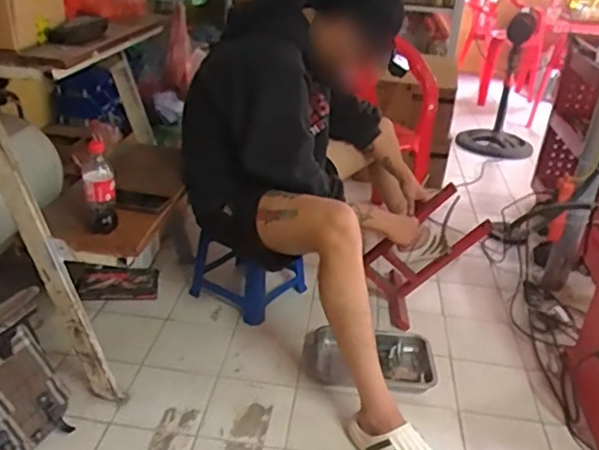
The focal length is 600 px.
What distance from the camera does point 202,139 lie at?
56.68 inches

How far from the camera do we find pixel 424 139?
76.33 inches

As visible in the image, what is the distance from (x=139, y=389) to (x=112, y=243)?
383 mm

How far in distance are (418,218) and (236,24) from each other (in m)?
0.69

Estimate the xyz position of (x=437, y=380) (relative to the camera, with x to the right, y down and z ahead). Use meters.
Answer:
(0.338, 0.381, 1.470)

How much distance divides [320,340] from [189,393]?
0.38 meters

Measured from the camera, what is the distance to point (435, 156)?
230.7cm

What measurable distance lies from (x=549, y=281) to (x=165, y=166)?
1214 mm

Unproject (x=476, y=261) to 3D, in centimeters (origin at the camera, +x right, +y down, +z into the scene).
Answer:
(59.7, 12.3, 201.8)

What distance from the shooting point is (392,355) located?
152.7cm

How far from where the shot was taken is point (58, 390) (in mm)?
1218

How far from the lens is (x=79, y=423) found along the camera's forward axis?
1.24 metres

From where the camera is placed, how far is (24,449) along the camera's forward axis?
3.686ft

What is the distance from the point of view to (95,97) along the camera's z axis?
201.9 cm

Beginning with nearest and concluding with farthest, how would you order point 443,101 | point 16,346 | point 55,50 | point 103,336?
point 55,50 < point 16,346 < point 103,336 < point 443,101

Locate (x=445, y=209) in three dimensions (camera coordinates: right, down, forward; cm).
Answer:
(49.2, -5.3, 201.4)

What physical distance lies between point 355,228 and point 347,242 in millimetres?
34

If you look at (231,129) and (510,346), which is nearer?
(231,129)

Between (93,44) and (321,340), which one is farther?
(321,340)

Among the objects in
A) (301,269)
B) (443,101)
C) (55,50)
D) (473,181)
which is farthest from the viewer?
(473,181)

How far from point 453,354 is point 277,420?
0.51 metres

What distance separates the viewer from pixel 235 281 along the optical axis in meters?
1.77
